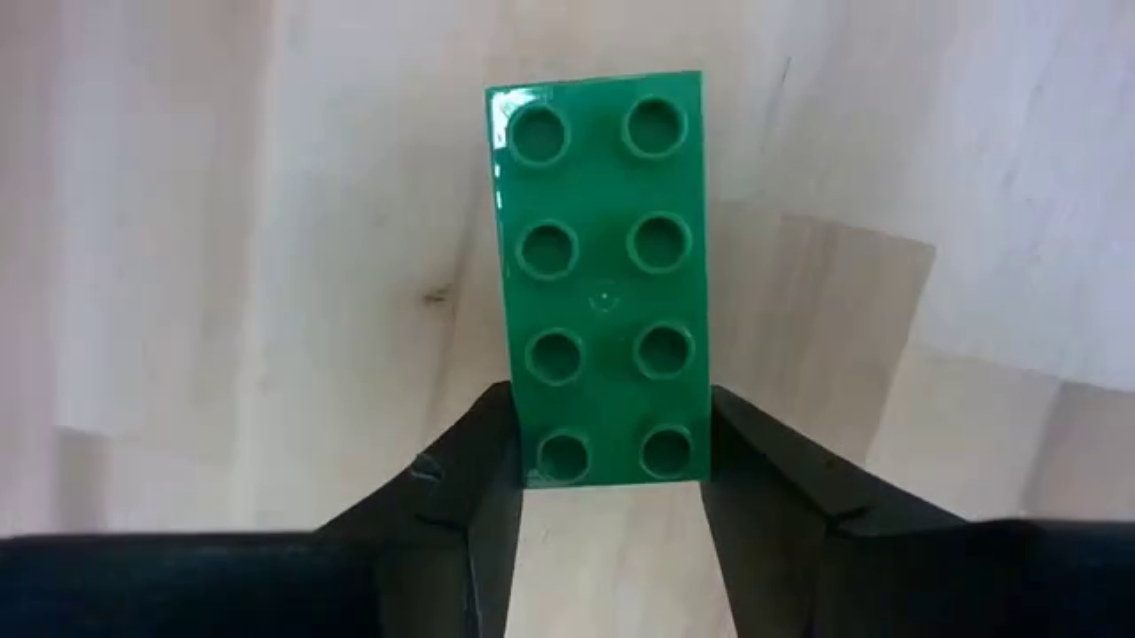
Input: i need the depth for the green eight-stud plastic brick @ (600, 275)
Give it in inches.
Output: 3.2 inches.
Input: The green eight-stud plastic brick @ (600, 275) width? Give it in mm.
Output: Probably around 29 millimeters.
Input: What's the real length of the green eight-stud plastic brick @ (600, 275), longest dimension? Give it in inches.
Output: Probably 2.3 inches.
